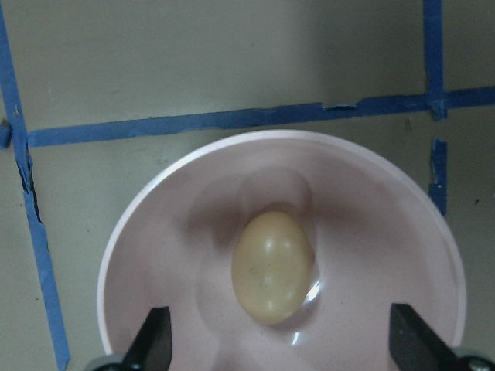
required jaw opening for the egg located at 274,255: 4.3 centimetres
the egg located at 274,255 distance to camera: 17.8 centimetres
